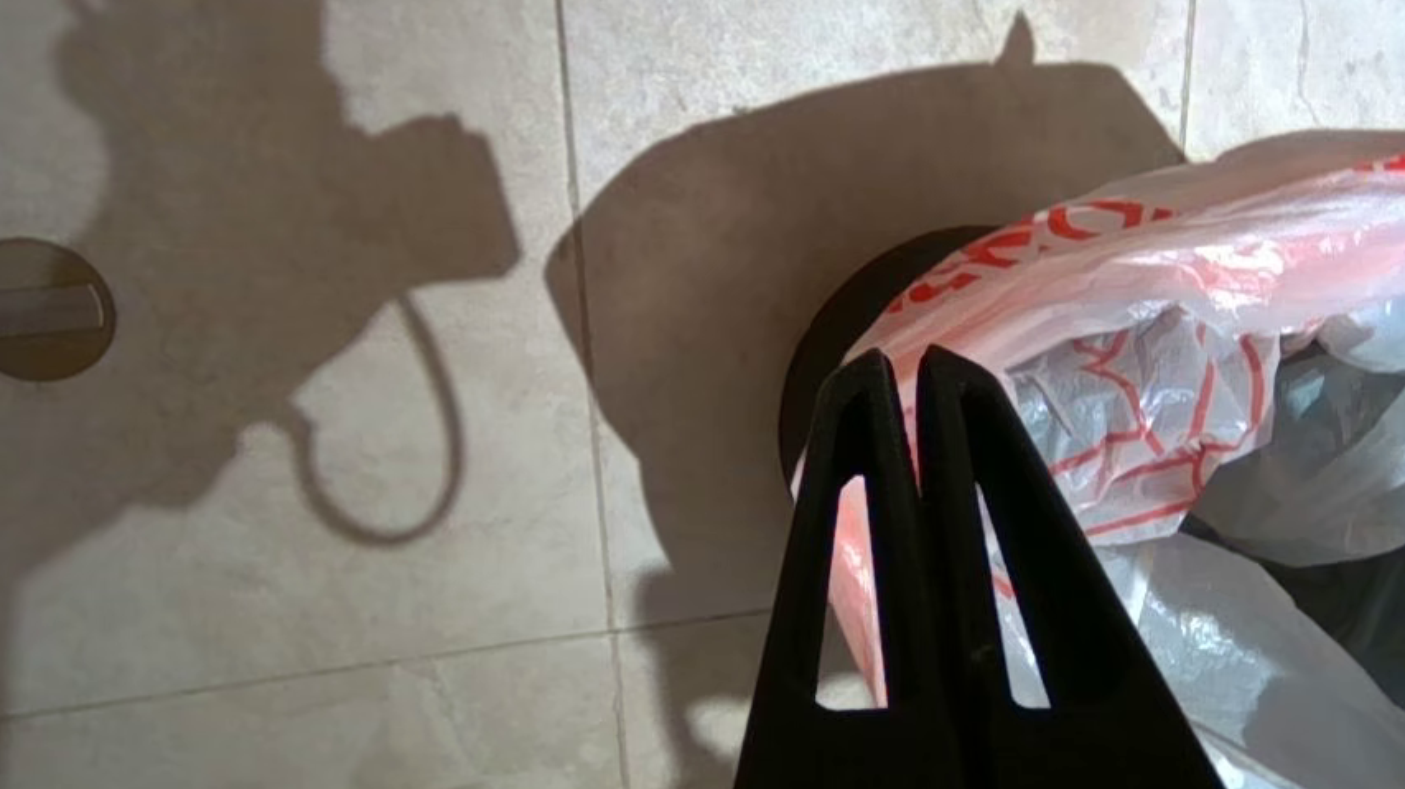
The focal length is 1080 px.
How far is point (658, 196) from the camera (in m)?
0.486
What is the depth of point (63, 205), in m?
0.428
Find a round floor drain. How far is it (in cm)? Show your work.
Position in the image: (30, 305)
Endpoints: (30, 238), (30, 381)
Size in pixels = 381 − 238 = 143 px
Actual size ≈ 5.9 cm
Distance = focal length × actual size / size in pixels = 1080 × 5.9 / 143 = 44.6 cm
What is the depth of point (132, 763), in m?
0.504
